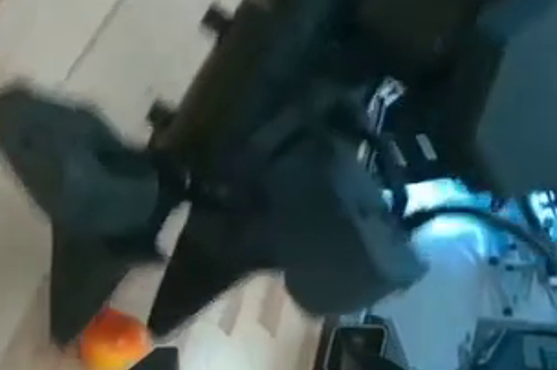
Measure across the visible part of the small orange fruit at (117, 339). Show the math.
Actual size ≈ 3.1 cm
Opposite edges: (92, 369), (135, 319)
Size in pixels = √((135 − 92)² + (369 − 319)²) = 66 px
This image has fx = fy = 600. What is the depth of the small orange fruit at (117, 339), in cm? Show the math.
Depth = focal length × actual size ÷ size in pixels = 600 × 3.1 ÷ 66 = 28.2 cm
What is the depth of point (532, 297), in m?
3.912
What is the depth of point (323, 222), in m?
0.201
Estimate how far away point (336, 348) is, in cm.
44.8
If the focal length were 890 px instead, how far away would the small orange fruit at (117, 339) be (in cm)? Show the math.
Depth = focal length × actual size ÷ size in pixels = 890 × 3.1 ÷ 66 = 41.8 cm
